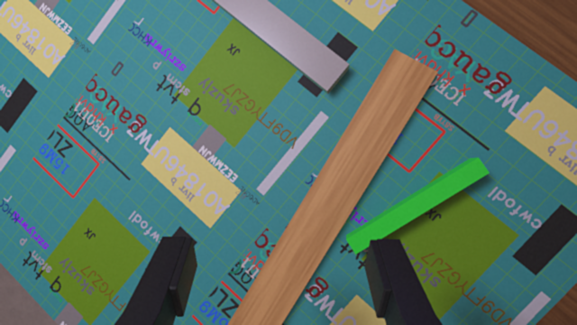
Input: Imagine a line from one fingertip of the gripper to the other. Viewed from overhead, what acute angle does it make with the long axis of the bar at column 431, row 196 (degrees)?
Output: 34 deg
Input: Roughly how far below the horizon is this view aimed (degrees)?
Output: 80 deg
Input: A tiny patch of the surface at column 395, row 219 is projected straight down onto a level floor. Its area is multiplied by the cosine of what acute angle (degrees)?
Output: 0 deg
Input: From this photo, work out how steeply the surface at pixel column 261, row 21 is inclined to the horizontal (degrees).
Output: 0 deg
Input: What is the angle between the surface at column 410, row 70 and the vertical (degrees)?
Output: 90 deg
